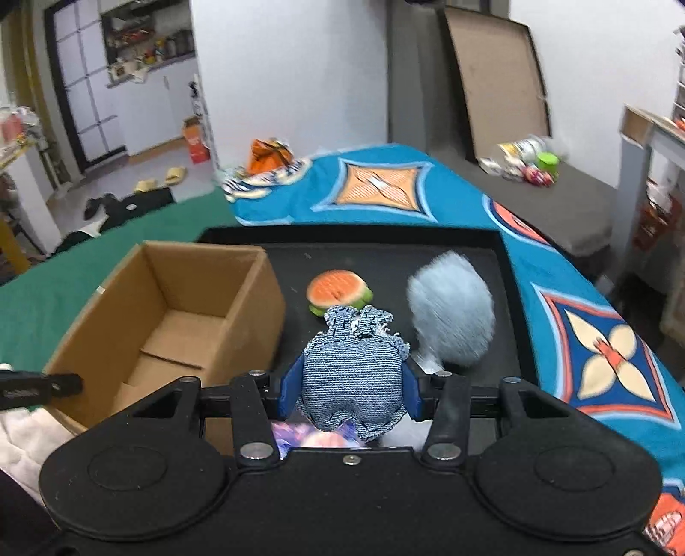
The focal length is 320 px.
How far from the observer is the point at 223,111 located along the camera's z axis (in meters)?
1.220

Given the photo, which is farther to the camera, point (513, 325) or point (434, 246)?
point (434, 246)

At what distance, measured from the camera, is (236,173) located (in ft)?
4.343

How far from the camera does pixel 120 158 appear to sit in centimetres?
227.0

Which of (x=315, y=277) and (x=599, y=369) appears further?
(x=315, y=277)

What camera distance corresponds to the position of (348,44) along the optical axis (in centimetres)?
122.6

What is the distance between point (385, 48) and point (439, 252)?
1.468 metres

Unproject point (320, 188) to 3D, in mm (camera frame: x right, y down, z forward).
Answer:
(-56, -163, 538)

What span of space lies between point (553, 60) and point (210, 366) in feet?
3.419

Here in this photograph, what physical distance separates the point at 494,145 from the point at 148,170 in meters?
2.245

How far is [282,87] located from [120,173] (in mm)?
1722

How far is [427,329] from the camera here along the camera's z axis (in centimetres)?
25.0

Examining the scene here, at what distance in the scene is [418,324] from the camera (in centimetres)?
25.8

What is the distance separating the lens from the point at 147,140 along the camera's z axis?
204.3 cm

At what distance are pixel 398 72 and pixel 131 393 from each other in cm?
163.9

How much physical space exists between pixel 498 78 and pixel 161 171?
2102 mm

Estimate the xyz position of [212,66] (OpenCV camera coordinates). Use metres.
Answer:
(-0.609, -0.941, 1.058)

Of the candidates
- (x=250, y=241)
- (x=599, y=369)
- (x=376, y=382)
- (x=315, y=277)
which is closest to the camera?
(x=376, y=382)

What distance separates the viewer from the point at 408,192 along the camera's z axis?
50.8 cm

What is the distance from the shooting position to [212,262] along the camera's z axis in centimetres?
28.6

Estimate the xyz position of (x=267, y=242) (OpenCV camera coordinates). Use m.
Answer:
(-0.118, -0.055, 0.434)

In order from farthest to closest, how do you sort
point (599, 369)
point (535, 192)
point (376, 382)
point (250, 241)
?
point (535, 192), point (250, 241), point (599, 369), point (376, 382)

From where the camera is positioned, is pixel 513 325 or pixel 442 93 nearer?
pixel 513 325
